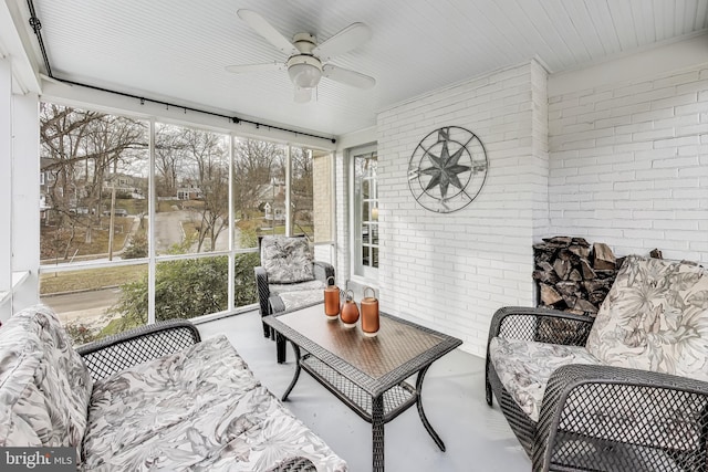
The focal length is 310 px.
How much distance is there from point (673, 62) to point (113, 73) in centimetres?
434

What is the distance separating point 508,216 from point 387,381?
1.92 metres

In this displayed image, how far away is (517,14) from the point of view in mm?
1909

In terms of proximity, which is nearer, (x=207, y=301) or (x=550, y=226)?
(x=550, y=226)

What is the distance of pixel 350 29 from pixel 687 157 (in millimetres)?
2453

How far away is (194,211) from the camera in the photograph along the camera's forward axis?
141 inches

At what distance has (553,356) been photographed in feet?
5.71

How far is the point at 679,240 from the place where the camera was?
85.4 inches

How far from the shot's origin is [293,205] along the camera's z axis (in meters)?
4.49

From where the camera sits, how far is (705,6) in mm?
1829

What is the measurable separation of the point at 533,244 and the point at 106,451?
9.38 feet

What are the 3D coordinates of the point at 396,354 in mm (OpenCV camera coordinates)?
(222, 617, 1595)

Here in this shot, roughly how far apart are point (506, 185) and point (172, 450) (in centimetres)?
276

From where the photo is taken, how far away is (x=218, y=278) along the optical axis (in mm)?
3844

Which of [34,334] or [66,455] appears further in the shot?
[34,334]

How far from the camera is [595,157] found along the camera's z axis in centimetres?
248

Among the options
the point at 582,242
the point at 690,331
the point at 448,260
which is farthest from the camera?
the point at 448,260

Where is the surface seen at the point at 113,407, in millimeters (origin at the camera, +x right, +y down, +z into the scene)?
(-1036, 738, 1316)

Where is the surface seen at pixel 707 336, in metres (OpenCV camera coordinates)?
(1.64, 0.47, 1.42)

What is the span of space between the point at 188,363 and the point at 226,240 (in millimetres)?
2423

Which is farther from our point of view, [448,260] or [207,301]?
[207,301]

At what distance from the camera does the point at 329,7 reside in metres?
1.80

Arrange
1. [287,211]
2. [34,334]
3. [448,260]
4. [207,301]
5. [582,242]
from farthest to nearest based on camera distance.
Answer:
[287,211] → [207,301] → [448,260] → [582,242] → [34,334]
